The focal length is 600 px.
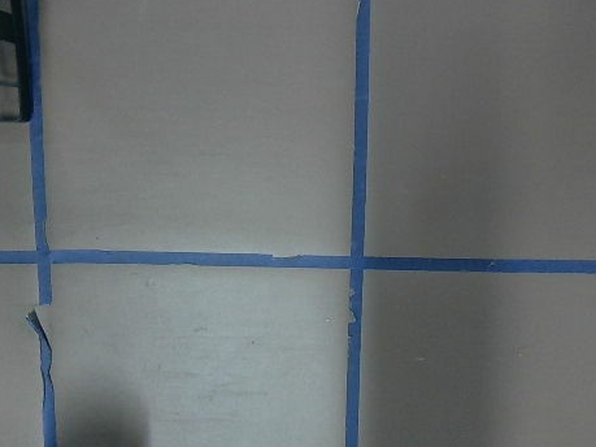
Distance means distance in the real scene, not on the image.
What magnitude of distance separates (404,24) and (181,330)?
28.3 cm

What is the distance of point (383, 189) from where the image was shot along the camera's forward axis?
17.61 inches

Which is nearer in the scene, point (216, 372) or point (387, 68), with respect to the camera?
point (387, 68)

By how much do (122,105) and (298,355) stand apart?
0.23 m

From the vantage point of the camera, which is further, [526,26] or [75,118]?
[75,118]

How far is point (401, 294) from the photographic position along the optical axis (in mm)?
453

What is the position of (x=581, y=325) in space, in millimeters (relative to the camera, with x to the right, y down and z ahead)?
(215, 77, 444)

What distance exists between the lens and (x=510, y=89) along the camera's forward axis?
43.4 cm

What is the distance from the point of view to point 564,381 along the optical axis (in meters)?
0.45

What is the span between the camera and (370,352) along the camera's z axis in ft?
1.51

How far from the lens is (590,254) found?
1.440ft

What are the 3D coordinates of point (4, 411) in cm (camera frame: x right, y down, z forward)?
(-23.6, 15.1, 48.8)

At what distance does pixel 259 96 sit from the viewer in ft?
1.47

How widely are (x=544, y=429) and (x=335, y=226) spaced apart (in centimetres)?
22.7

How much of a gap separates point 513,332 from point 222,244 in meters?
0.23

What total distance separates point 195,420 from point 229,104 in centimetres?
24.7

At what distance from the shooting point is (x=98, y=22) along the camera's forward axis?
0.45 m

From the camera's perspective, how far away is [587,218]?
437 millimetres

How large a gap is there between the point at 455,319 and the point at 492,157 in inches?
4.87

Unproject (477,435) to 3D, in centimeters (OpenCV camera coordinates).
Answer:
(14.0, 16.6, 45.8)
